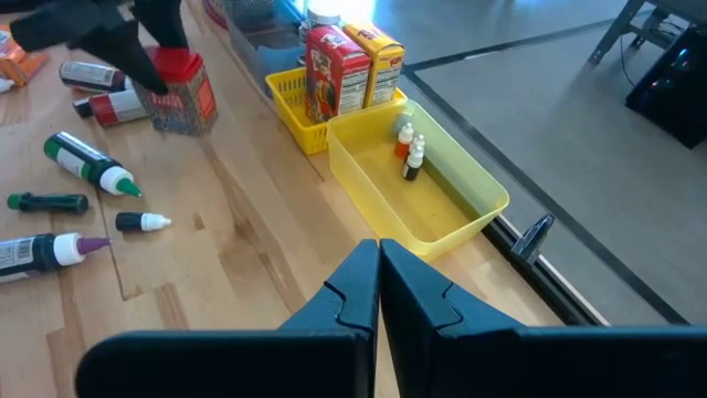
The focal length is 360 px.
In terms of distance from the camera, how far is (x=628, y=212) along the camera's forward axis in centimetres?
164.3

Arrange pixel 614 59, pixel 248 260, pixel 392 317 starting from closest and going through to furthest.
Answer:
pixel 392 317 → pixel 248 260 → pixel 614 59

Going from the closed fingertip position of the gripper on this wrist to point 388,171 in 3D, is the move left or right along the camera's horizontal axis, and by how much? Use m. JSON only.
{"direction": "right", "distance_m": 0.036}

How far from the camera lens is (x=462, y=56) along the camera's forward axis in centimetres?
232.1

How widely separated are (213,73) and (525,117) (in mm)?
1902

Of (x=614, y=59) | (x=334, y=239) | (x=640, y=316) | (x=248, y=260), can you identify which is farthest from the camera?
(x=614, y=59)

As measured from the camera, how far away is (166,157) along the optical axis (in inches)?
16.61

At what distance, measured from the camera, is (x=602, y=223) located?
5.186 ft

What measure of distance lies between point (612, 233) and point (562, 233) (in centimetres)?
24.5

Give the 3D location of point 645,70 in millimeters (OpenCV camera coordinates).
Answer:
(2054, -879, 2467)

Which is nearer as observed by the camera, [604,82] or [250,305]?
[250,305]

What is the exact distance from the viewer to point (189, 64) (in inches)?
13.51

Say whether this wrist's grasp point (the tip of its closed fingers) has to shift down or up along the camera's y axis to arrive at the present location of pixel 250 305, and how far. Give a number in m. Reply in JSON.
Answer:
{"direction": "down", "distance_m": 0.081}

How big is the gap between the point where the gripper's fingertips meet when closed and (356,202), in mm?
298

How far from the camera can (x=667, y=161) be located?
1907mm

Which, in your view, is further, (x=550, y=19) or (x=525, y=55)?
(x=550, y=19)

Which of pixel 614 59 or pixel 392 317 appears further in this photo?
pixel 614 59

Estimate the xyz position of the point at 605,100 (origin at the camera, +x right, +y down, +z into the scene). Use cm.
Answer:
(159.1, -60.1, 221.2)

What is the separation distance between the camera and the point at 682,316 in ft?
4.38

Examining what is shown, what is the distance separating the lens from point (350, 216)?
15.89 inches

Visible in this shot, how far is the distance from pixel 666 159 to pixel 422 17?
1.77 metres

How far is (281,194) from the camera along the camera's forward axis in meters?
0.41

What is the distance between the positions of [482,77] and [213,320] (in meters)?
2.26

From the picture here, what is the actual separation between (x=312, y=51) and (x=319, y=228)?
0.20m

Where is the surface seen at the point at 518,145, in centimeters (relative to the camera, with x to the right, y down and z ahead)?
(86.5, -26.4, 184.3)

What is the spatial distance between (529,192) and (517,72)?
104.2 centimetres

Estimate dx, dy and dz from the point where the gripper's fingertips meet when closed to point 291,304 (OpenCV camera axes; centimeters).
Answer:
(-6.6, 8.2, 22.3)
